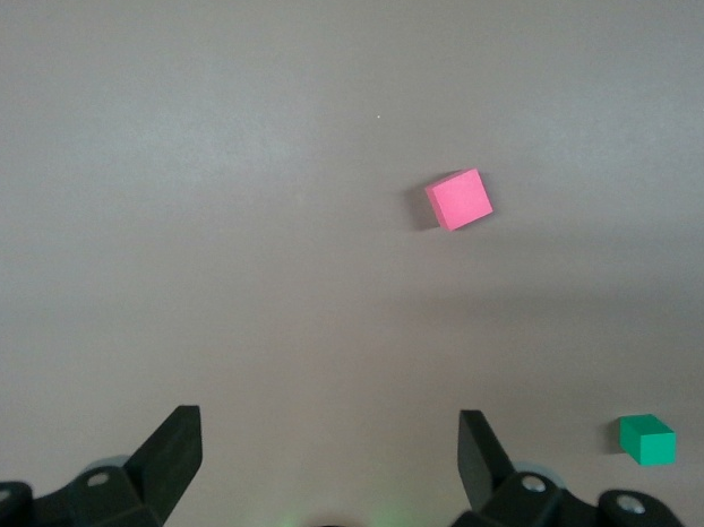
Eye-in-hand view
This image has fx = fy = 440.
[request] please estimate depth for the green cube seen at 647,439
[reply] 24.0 inches.
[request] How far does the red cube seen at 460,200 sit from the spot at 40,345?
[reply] 25.2 inches.
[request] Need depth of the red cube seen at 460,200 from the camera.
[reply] 21.4 inches.
